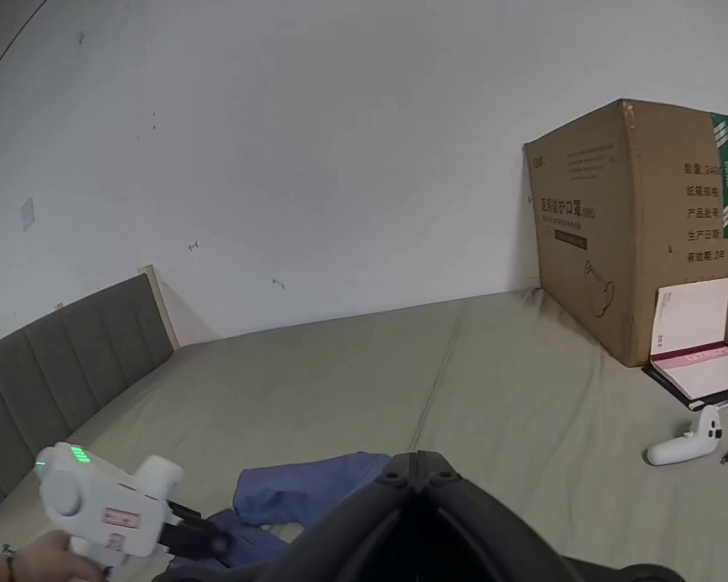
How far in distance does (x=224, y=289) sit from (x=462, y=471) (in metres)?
1.139

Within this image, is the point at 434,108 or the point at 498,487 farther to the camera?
the point at 434,108

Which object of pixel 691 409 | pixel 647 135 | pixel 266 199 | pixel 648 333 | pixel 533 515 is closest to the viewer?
pixel 533 515

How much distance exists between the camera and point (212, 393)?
80.3 cm

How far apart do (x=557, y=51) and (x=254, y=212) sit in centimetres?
121.7

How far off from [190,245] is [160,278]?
23.5 cm

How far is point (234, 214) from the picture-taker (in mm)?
1174

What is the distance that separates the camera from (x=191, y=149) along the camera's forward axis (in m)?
1.137

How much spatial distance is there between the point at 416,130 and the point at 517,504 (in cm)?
104.3

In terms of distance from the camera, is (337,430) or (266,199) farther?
(266,199)

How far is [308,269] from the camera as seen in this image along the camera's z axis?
118.2 cm

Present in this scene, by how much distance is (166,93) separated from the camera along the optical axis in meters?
1.092

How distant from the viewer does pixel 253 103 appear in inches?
41.69

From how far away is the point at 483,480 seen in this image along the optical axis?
14.11 inches

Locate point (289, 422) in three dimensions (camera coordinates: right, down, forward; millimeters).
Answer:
(-148, 248, 600)

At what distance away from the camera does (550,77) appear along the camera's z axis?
0.864m

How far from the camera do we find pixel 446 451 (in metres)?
0.428

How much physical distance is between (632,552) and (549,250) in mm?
879

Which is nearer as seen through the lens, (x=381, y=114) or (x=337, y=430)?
(x=337, y=430)

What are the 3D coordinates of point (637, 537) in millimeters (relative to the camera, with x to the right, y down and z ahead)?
(276, 256, 196)

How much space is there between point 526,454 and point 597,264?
45.9 cm

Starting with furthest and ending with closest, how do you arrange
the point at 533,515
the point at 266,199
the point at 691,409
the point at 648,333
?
the point at 266,199 > the point at 648,333 > the point at 691,409 > the point at 533,515

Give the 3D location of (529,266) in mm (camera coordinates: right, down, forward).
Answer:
(565, -91, 1053)
